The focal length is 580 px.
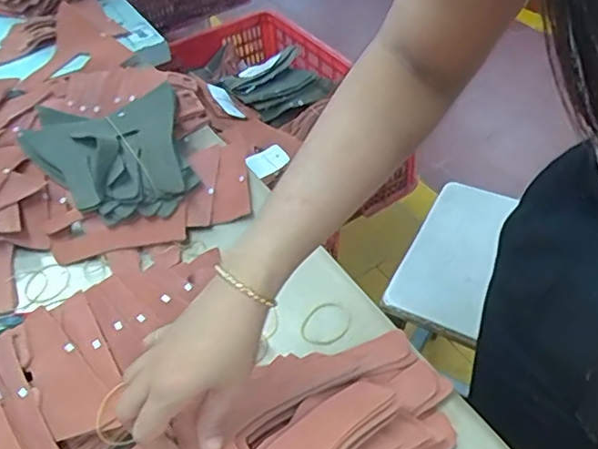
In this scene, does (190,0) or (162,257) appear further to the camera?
(190,0)

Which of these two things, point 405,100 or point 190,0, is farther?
point 190,0

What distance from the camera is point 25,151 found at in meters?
0.736

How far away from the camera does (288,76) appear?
1.179 meters

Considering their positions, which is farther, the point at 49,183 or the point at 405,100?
the point at 49,183

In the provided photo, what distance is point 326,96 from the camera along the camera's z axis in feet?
3.948

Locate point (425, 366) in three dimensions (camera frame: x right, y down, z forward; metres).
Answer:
(0.112, 0.123, 0.526)

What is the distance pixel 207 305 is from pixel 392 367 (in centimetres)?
20.4

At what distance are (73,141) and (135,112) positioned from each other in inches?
3.55

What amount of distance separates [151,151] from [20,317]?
229 millimetres

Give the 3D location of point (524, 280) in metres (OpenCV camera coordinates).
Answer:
(0.176, 0.043, 0.456)

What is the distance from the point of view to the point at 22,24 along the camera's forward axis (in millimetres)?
1000

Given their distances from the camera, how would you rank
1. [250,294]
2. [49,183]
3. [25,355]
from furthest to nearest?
[49,183] → [25,355] → [250,294]

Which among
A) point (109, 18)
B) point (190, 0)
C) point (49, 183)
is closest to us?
point (49, 183)

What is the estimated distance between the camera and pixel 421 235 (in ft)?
2.987

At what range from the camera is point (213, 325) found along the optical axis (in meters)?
0.396

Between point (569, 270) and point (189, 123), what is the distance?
1.772ft

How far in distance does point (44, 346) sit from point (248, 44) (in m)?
1.038

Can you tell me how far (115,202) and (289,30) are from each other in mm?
873

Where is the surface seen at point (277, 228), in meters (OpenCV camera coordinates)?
(-0.015, 0.001, 0.404)

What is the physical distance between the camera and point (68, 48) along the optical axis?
3.029 feet

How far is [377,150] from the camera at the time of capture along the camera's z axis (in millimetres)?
406

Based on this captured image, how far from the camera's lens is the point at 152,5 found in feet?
5.442
